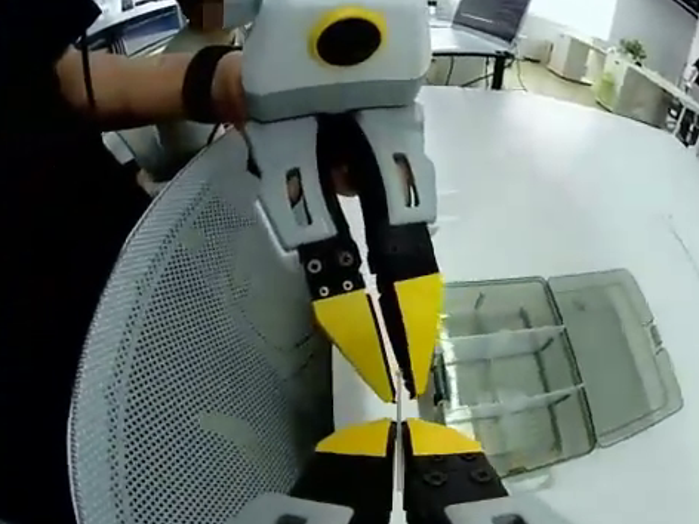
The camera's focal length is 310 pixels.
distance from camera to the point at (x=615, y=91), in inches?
It's about 87.9 inches away.

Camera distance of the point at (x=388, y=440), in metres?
Roughly 0.085 metres.

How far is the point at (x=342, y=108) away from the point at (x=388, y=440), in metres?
About 0.130 metres, straight-line.

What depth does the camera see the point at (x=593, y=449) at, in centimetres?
Maybe 14.2 centimetres.

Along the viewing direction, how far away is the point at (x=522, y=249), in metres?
It's roughly 0.324 metres from the lens.

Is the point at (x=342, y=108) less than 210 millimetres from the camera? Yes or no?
Yes.

